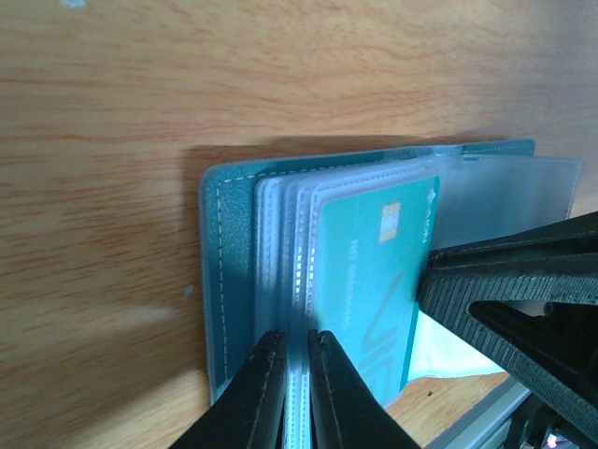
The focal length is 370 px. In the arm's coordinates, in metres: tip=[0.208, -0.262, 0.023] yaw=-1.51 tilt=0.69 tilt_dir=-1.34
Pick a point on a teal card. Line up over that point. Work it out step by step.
Teal card: pixel (375, 238)
Where the gripper would land: (298, 351)
Error right in the image ~ 0.026 m
Error up in the image ~ 0.025 m
Image right, in the arm's axes = (cos(yaw), sin(yaw)) = (cos(-1.51), sin(-1.51)) = (0.061, -0.998)
Image up, in the arm's axes = (-sin(yaw), cos(yaw)) = (0.998, 0.061)
Move = error right * image right + error up * image up = 0.026 * (0.061, -0.998) + 0.025 * (0.998, 0.061) = (0.027, -0.024) m
Goal = tip + move = (0.208, -0.262) + (0.027, -0.024) = (0.235, -0.286) m
Length of the move = sqrt(0.027**2 + (-0.024)**2) = 0.036 m
Lined up before the move (within 0.02 m)? 0.036 >= 0.02, so no
